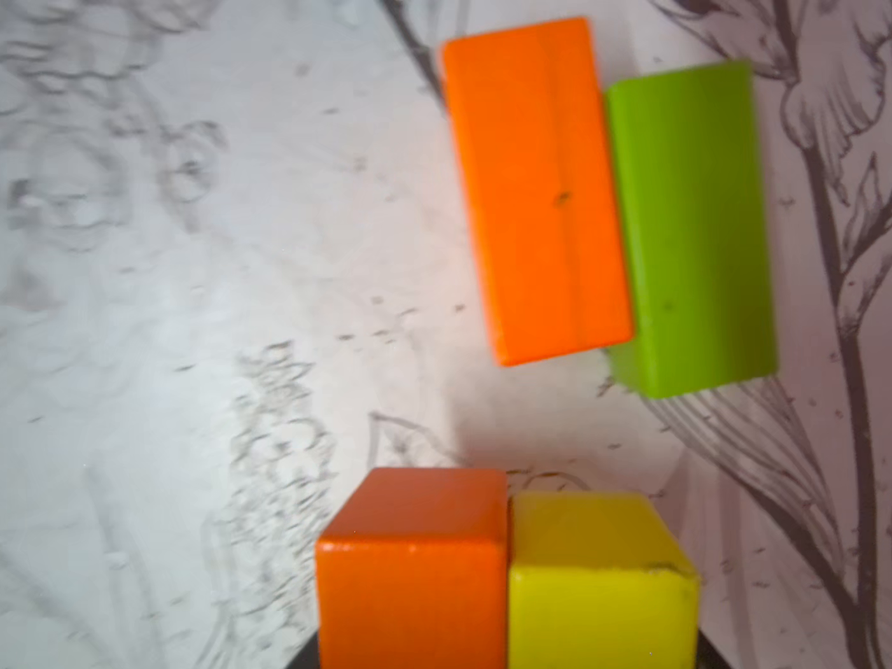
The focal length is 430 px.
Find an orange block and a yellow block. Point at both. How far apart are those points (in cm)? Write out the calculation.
Orange block: pixel (522, 91), depth ≈ 8.3 cm
Yellow block: pixel (602, 584), depth ≈ 6.6 cm
Gap across the image ≈ 8.1 cm
Depth gap = 8.3 - 6.6 = 1.7 cm
Distance = √(gap across the image² + depth gap²) = √(8.1² + 1.7²) = 8.3 cm
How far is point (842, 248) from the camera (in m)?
0.122
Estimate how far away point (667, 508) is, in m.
0.128
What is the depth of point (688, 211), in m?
0.088
